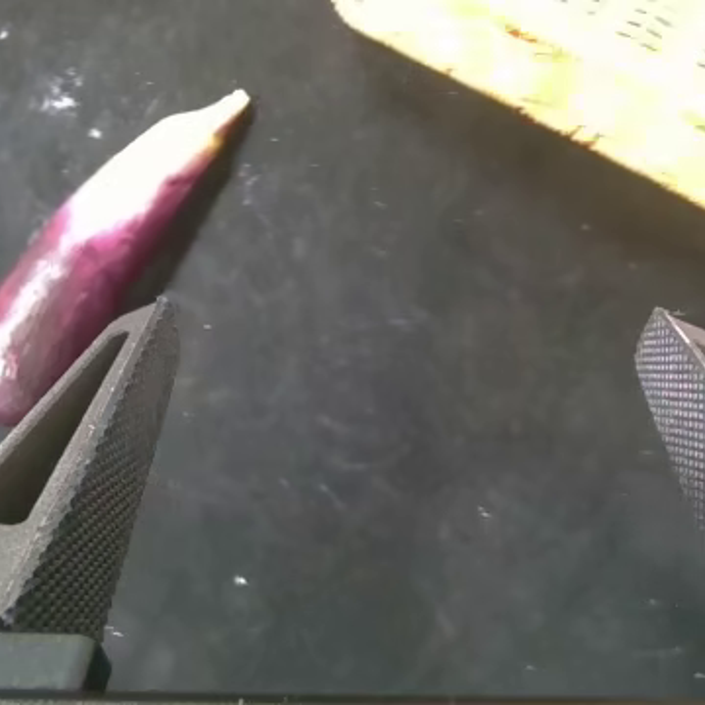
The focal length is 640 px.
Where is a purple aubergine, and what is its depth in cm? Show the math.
Pixel: (47, 314)
Edge pixels: (54, 211), (138, 273)
Span in pixels = √((138 − 54)² + (273 − 211)²) = 104 px
Actual span ≈ 4.2 cm
Depth = focal length × actual span ÷ span in pixels = 640 × 4.2 ÷ 104 = 25.8 cm
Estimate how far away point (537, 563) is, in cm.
24.2
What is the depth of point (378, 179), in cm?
26.4
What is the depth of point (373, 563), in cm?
25.7
